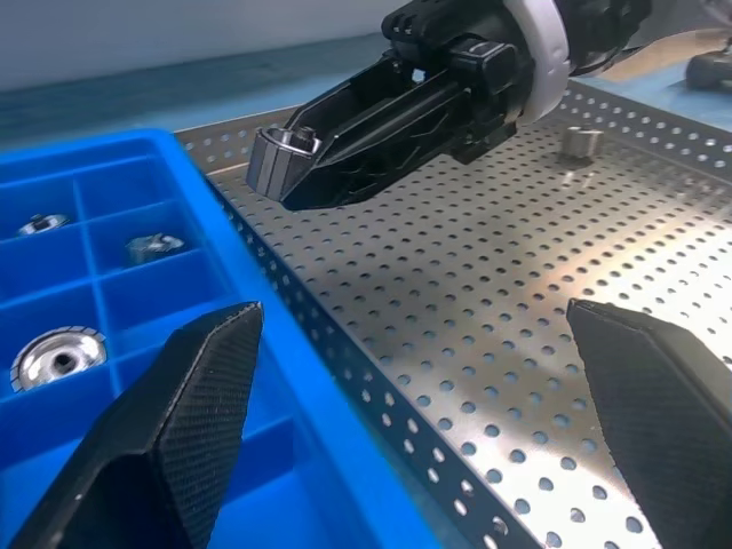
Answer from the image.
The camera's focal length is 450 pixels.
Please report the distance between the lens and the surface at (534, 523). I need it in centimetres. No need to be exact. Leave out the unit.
17

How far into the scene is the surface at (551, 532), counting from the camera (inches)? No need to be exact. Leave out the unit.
7

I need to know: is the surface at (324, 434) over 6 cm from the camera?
yes

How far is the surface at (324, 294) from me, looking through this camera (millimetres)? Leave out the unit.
272

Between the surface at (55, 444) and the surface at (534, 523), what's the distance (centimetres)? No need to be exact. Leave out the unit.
19

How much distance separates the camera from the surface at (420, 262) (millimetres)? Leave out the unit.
296

